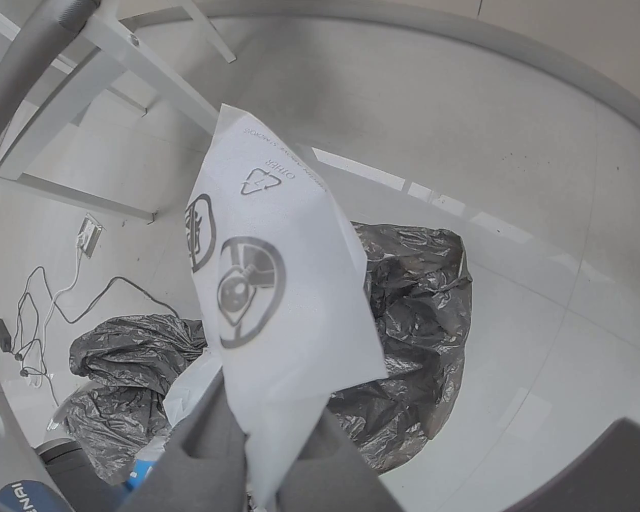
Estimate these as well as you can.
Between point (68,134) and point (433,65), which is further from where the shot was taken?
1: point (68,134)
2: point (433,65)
1
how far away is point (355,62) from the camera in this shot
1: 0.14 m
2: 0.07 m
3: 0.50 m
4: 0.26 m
3
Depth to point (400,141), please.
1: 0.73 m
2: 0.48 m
2
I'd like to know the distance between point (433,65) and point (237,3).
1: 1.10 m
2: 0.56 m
2
